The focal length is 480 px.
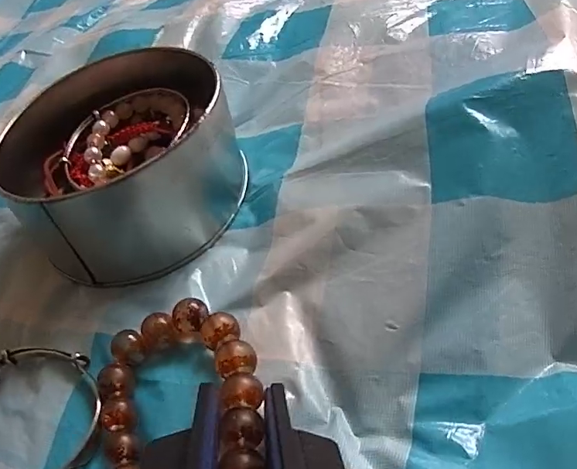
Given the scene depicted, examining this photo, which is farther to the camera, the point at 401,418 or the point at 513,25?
the point at 513,25

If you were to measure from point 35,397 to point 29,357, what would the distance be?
0.018 metres

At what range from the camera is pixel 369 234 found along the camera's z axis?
0.503ft

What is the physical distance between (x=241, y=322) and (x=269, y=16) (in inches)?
8.09

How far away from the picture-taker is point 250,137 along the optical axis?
20.9cm

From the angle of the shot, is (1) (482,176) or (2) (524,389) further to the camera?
(1) (482,176)

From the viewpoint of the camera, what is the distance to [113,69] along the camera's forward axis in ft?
0.667

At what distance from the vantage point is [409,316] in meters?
0.134

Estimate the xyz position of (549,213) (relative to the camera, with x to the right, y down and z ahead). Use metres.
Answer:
(0.081, -0.008, 0.132)

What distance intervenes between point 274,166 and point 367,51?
0.272 ft

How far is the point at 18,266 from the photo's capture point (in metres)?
0.184

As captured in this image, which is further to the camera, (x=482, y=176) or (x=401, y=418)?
(x=482, y=176)

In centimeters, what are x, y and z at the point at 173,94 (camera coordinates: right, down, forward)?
(-4.9, -6.3, 19.9)

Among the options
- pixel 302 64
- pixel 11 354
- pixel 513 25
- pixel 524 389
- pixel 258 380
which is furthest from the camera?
pixel 302 64

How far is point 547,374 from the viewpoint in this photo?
0.110 metres

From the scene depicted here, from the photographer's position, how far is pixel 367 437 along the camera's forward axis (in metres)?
0.116

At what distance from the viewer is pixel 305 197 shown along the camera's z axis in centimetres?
17.1

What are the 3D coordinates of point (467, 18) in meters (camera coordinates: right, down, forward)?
(0.093, -0.111, 0.214)

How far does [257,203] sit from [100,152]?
6.9cm

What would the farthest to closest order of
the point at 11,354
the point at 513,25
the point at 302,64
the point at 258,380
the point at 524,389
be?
the point at 302,64
the point at 513,25
the point at 11,354
the point at 258,380
the point at 524,389

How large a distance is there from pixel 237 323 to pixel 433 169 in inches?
3.27

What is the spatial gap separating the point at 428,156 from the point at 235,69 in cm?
12.7

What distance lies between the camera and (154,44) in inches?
10.86
